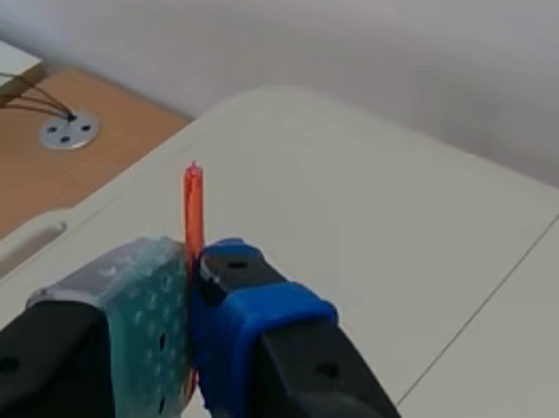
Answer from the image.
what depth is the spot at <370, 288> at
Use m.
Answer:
0.503
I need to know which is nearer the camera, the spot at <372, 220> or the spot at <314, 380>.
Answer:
spot at <314, 380>
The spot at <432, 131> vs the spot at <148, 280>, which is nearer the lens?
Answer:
spot at <148, 280>
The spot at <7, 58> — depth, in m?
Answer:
1.138
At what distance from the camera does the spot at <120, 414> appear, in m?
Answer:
0.106
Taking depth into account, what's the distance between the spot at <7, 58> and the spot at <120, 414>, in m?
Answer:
1.113
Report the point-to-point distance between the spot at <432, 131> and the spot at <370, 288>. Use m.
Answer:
0.320
